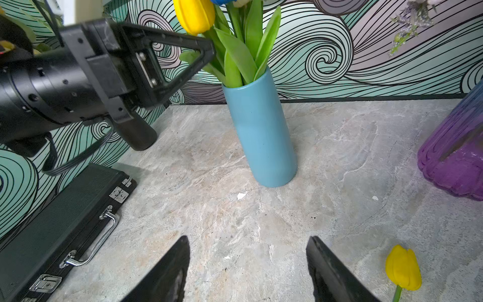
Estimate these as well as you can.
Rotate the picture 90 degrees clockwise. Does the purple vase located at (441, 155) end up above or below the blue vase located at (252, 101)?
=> Below
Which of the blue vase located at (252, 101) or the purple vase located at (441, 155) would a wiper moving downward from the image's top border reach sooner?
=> The blue vase
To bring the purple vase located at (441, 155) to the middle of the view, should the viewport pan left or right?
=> Right
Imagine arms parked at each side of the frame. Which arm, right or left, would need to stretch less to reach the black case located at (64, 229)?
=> Left
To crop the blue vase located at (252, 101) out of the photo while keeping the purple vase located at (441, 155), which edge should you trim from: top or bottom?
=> Top
